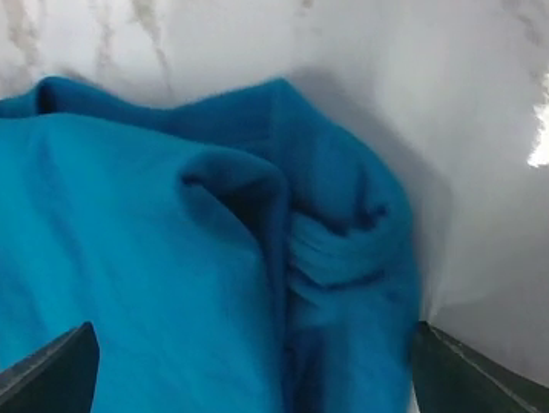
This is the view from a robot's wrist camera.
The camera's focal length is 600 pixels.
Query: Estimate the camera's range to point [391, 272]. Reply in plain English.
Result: Around 5.7 inches.
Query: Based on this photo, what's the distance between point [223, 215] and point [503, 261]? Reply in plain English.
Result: Best guess: 2.6 inches.
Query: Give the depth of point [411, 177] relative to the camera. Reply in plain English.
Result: Maybe 5.7 inches.
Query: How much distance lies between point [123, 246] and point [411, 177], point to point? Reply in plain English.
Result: Just about 3.5 inches.
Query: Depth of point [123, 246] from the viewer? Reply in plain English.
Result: Around 7.2 inches.
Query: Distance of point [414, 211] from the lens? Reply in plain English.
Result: Roughly 5.7 inches.
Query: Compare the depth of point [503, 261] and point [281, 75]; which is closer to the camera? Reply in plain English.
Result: Point [503, 261] is the nearer one.
